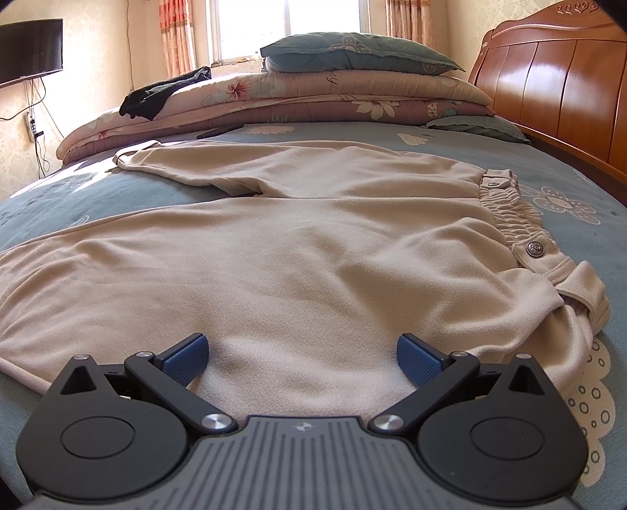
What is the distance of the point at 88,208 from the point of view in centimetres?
36.8

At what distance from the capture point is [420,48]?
747 mm

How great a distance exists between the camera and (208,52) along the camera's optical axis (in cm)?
201.0

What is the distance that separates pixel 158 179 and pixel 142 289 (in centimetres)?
32.5

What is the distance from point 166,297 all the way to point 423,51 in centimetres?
108.3

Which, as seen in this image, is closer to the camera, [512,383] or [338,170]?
[512,383]

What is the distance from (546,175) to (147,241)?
0.680 meters

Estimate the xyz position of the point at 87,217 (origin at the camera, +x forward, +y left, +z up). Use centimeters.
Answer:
(34.0, 32.0, 7.9)

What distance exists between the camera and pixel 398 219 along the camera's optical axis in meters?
0.245

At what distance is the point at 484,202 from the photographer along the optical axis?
25.3 cm

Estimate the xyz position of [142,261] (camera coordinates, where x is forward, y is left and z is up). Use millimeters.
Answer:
(223, 138, 8)

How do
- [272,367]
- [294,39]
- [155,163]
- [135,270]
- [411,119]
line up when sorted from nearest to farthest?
1. [272,367]
2. [135,270]
3. [155,163]
4. [294,39]
5. [411,119]

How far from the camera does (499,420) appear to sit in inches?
1.92

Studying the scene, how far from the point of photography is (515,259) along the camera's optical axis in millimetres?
180

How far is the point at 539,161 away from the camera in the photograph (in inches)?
20.91

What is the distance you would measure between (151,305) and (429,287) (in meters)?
0.176

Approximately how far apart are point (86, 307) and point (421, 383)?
22.8cm

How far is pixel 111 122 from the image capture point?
920 millimetres

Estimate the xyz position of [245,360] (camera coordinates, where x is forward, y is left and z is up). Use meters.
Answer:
(0.140, 0.029, -0.045)

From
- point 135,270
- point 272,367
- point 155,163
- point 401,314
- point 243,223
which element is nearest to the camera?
point 272,367

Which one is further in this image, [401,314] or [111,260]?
[111,260]

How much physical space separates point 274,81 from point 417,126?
505mm
